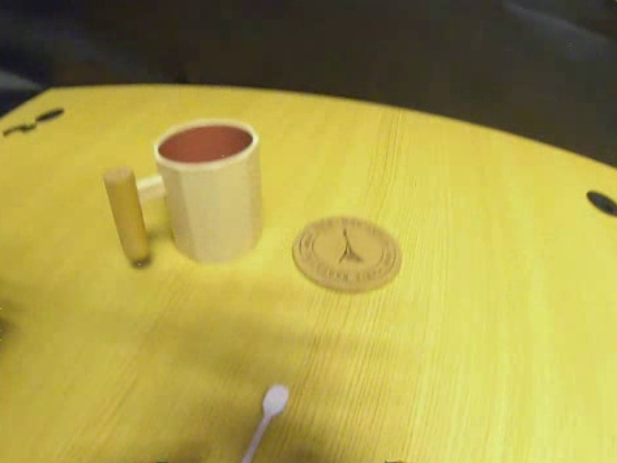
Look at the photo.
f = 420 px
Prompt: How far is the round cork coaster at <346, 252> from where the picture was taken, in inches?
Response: 13.3

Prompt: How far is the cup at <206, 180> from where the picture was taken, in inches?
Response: 10.8

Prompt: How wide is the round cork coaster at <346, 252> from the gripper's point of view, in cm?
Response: 8.9

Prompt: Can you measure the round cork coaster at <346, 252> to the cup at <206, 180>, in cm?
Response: 13.4

